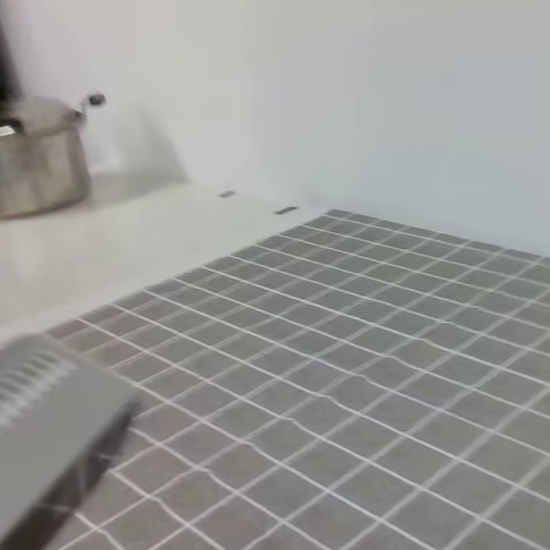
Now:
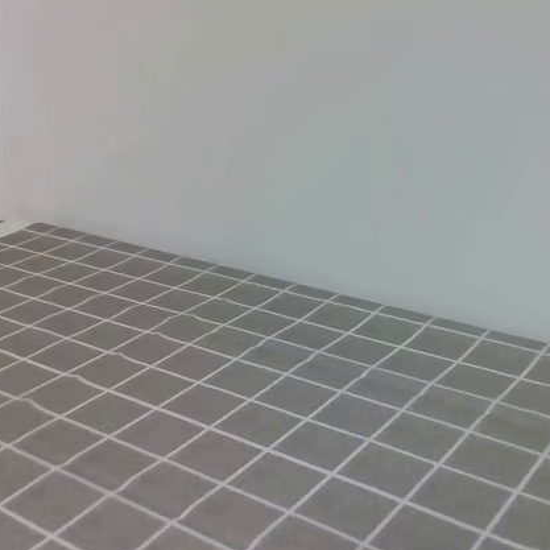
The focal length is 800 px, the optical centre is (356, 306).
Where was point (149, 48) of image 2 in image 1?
[460, 60]
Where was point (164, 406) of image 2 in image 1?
[507, 367]
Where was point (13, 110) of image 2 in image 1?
[321, 113]
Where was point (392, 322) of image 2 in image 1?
out of view
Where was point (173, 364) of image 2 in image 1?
[500, 333]
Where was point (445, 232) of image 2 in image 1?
out of view
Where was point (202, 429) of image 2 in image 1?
[547, 386]
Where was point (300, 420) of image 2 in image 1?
out of view
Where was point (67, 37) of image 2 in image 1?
[380, 51]
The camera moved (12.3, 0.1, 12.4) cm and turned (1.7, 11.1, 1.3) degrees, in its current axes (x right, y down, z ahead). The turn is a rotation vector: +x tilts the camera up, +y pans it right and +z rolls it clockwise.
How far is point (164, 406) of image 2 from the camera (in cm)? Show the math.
In image 1: (507, 367)
Lens distortion: small
With the camera's turn undone = (507, 367) rotated by (-1.7, -11.1, -1.3) degrees = (352, 388)
Parallax in x = 352 − 164 = 188 px
Pixels from centre = 352 − 356 = -4 px
Depth = (focal length × move right − pixels from centre × move ahead) ÷ parallax = (800 × 12.3 − (-4) × 12.4) ÷ 188 = (9840 − (-49.6)) ÷ 188 = 9889.6 ÷ 188 = 52.6 cm
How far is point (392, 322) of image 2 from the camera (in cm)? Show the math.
In image 1: out of view, so can't triangulate
Depth by eye ≈ 63.9 cm
